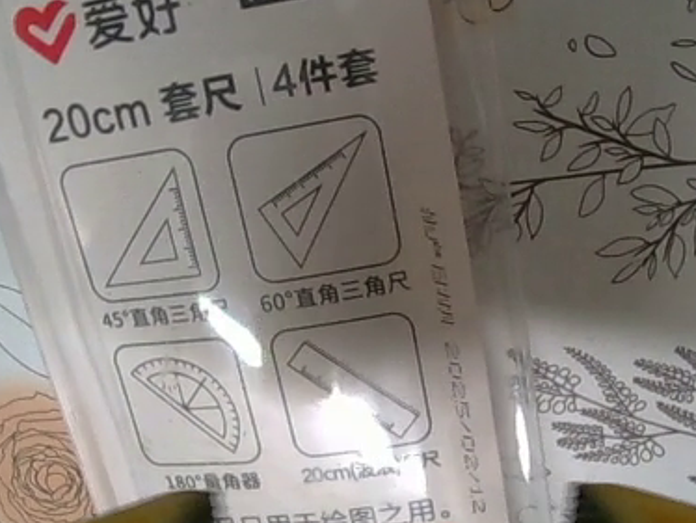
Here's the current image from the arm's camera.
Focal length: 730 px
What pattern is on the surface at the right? Dark line-drawn branches and leaves
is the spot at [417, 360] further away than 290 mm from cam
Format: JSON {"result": false}
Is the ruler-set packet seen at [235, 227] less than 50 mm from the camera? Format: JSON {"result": false}
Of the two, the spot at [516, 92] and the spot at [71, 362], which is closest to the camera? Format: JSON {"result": "spot at [516, 92]"}
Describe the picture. A clear-wrapped packet with Chinese text and outline drawings of rulers, set squares and a protractor lies on a pale surface printed with plants, with gripper tips at the bottom edge.
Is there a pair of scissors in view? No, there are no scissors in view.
